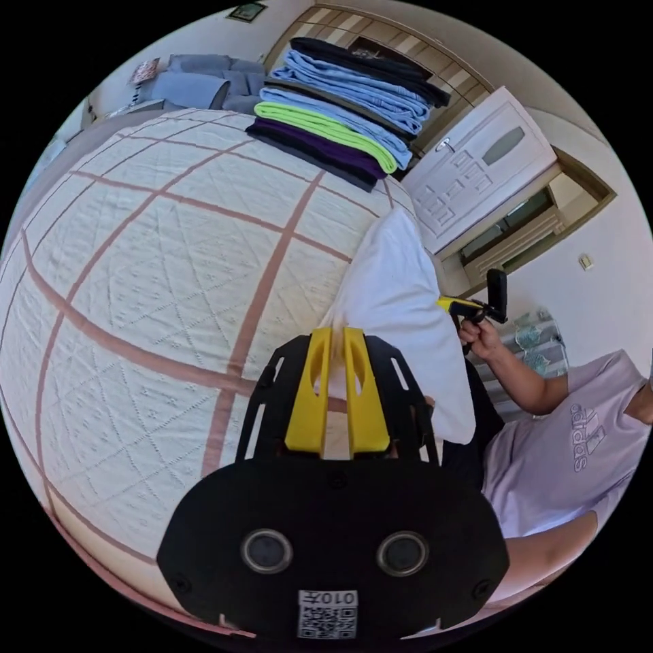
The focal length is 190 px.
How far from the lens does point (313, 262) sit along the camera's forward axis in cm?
19.2

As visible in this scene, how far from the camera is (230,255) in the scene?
15.1cm

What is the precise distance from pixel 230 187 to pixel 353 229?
18.1 centimetres

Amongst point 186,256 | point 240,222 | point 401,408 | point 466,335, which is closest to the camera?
point 401,408

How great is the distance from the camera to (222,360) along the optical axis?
120mm

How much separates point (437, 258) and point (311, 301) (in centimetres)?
217.1

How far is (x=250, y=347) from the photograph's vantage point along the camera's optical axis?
0.13 m

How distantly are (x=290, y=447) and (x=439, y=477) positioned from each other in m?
0.05

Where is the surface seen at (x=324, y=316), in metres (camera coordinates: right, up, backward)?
(-0.004, 0.014, -0.171)

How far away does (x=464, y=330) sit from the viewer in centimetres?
28.5

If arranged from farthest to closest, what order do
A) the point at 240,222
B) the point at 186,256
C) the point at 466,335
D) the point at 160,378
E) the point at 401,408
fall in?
the point at 466,335 > the point at 240,222 > the point at 186,256 > the point at 160,378 > the point at 401,408

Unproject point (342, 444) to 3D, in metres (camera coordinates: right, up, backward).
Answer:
(0.010, -0.087, -0.134)

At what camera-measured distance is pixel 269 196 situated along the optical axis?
20.4 cm

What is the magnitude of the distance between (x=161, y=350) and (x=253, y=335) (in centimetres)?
7.0

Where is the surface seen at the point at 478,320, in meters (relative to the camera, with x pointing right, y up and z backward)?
(0.250, 0.020, -0.261)

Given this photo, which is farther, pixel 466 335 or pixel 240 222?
pixel 466 335

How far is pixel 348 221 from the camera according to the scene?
0.849ft

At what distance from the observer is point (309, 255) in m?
0.19

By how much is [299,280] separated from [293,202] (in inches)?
5.40

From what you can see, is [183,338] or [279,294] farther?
[279,294]

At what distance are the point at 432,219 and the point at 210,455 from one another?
6.876 ft

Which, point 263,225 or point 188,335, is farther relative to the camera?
point 263,225

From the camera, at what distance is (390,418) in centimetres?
6.9
